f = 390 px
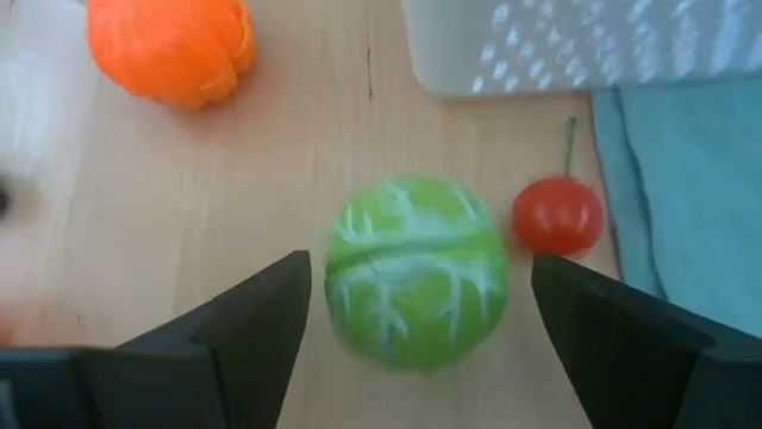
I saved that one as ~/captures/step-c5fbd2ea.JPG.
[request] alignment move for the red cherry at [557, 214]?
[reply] Adjust 1.6 inches right and 0.6 inches up.
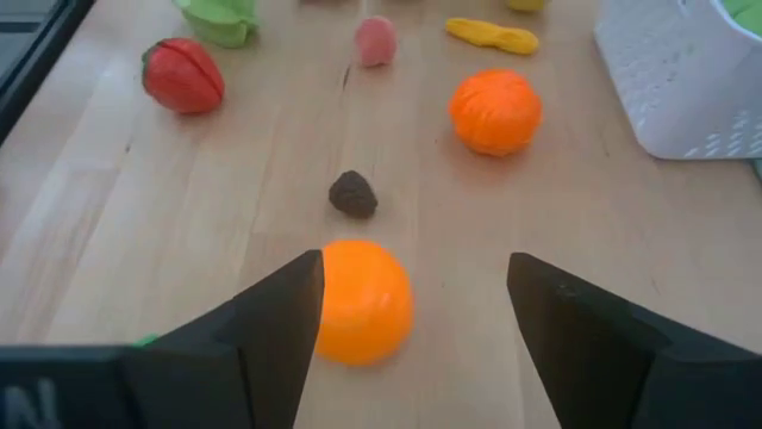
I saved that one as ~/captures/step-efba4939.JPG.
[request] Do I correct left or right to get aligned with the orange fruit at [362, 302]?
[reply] Left!
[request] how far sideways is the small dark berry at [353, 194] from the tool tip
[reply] That's 1.0 inches left.
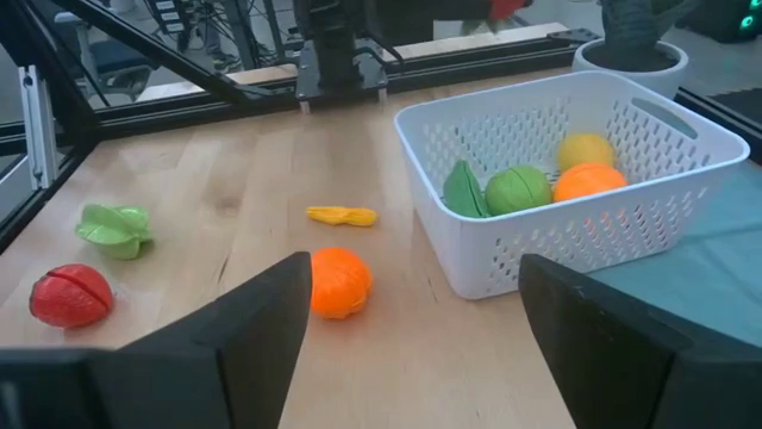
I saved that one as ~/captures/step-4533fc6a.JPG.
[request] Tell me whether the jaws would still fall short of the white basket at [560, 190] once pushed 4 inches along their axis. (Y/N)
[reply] Y
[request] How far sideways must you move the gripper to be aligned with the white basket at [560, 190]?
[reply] 5.0 inches right or so.
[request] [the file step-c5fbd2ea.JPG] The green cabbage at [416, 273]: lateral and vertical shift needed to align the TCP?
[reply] Go 0.1 inches left and 0.4 inches up.
